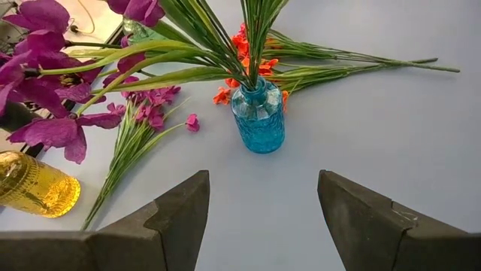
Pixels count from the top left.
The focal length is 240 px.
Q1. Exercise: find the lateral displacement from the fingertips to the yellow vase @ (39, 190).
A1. Left by 277 millimetres.

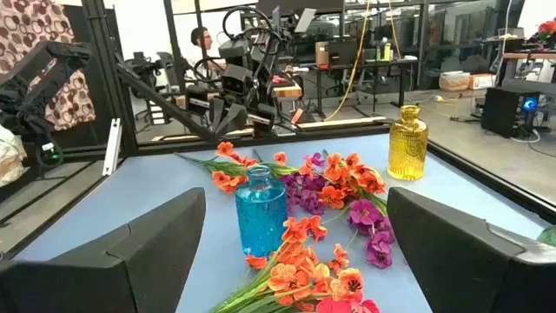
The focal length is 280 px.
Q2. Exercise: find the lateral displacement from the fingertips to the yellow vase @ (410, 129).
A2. Right by 221 millimetres.

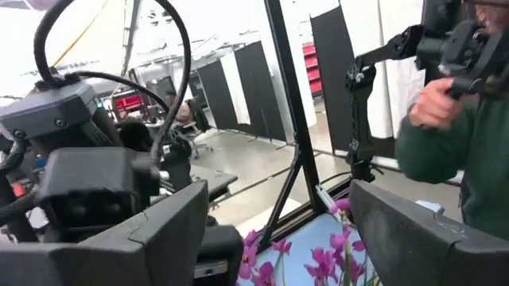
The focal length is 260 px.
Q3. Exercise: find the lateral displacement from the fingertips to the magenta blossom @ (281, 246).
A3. Right by 24 millimetres.

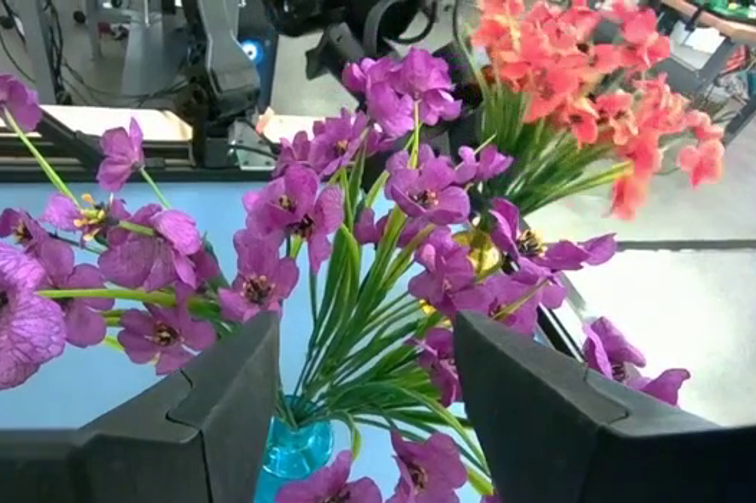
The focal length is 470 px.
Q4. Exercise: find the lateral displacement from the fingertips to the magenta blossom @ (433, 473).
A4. Right by 25 millimetres.

